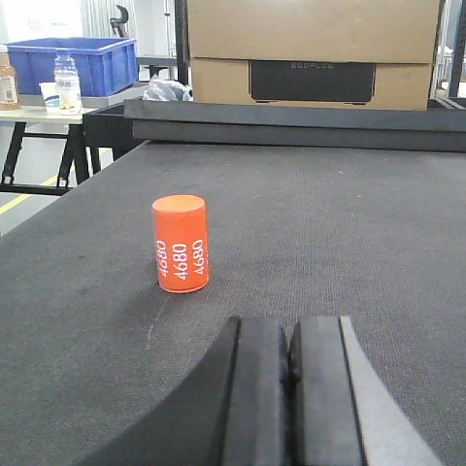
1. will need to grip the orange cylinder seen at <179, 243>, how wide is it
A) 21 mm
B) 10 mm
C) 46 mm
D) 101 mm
C
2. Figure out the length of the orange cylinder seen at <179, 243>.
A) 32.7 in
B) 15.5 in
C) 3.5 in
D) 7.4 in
C
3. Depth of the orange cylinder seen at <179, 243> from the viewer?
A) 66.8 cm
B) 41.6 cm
B
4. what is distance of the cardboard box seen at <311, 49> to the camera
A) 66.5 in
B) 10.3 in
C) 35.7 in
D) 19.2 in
C
